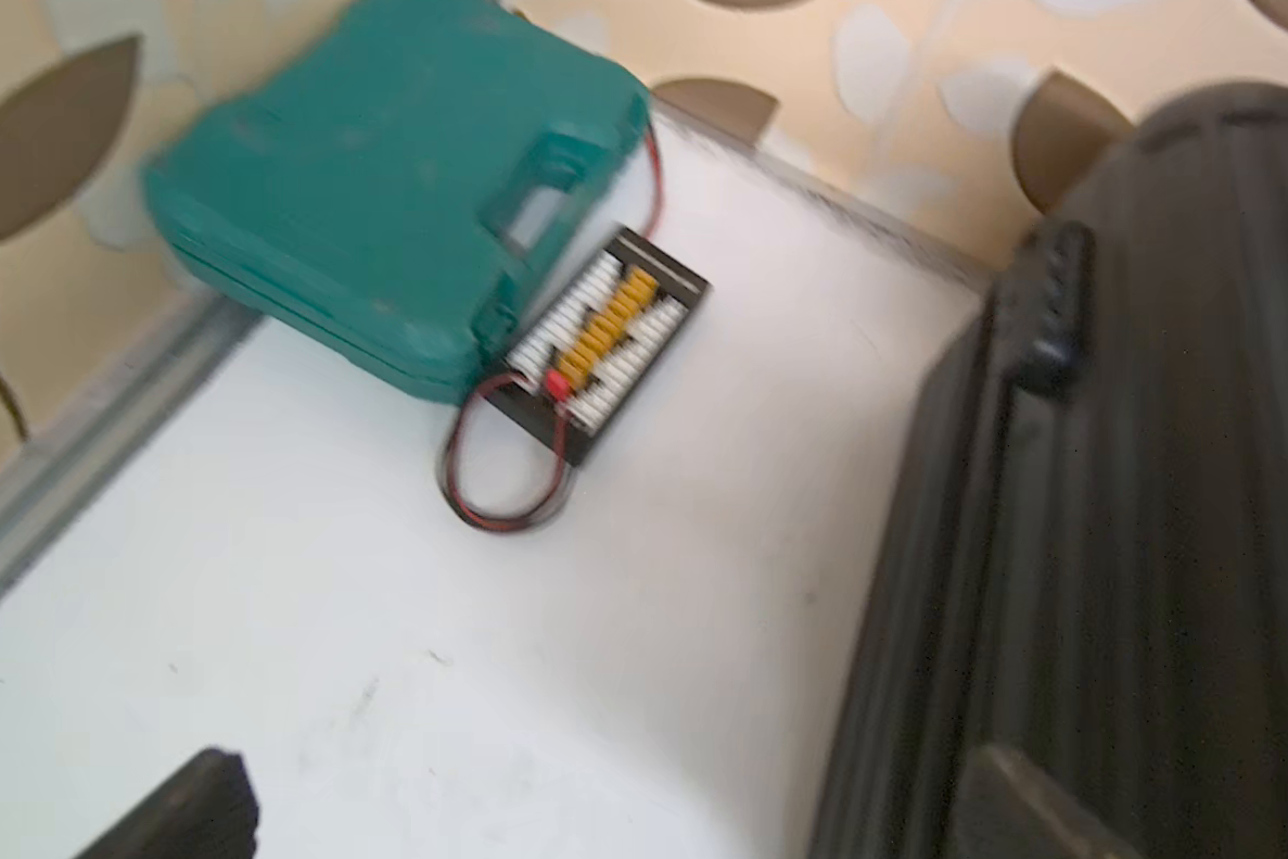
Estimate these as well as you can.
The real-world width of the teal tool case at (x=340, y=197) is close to 18.1 cm.
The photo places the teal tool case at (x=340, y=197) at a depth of 36.4 cm.
